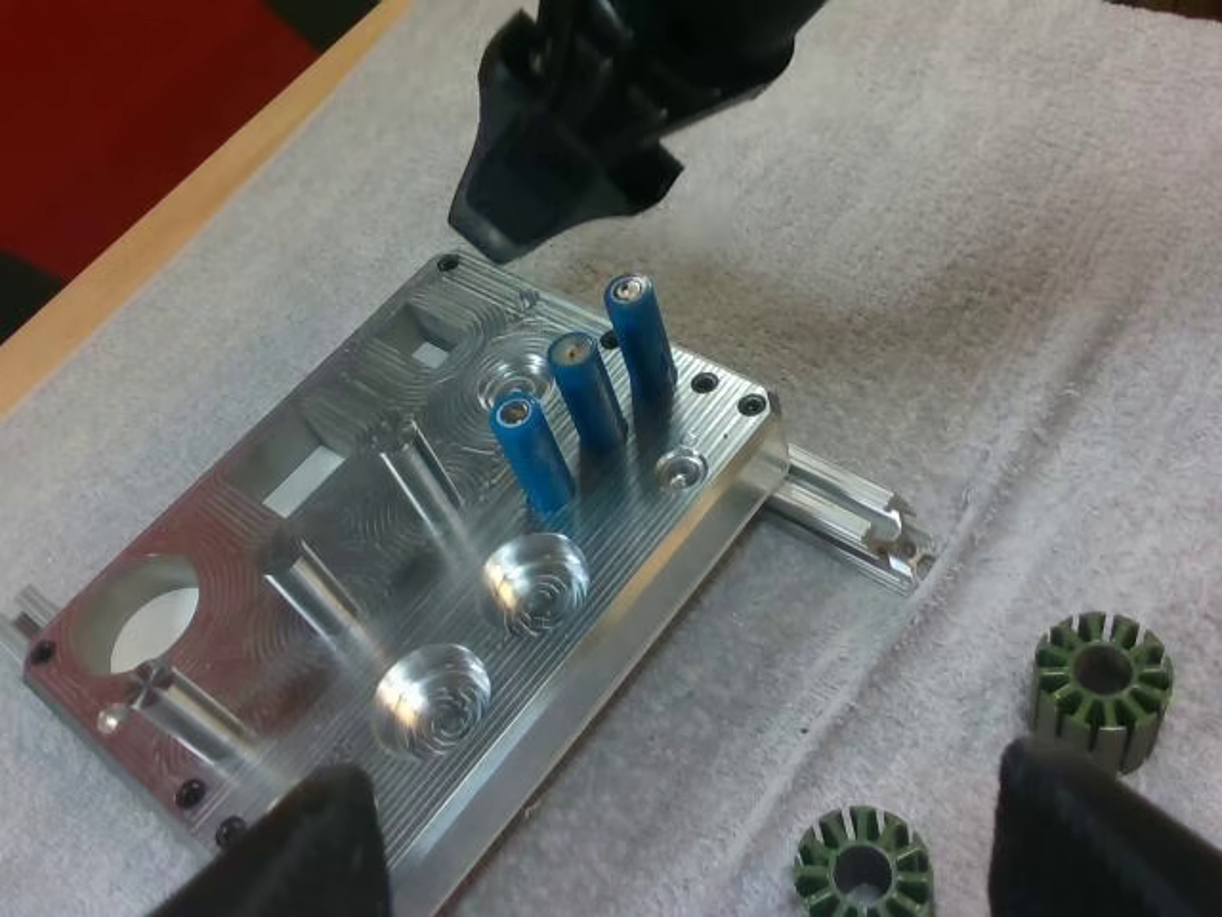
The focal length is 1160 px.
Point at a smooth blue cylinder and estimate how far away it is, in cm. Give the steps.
Location: (575, 358)
Edge pixels: (566, 401), (611, 384)
Apparent size = √((611 − 566)² + (401 − 384)²) = 48 px
Real size ≈ 1.7 cm
Distance from the camera = focal length × real size ÷ apparent size = 1160 × 1.7 ÷ 48 = 41.1 cm
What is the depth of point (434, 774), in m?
0.370
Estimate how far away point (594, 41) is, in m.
0.272
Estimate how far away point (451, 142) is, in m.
0.657
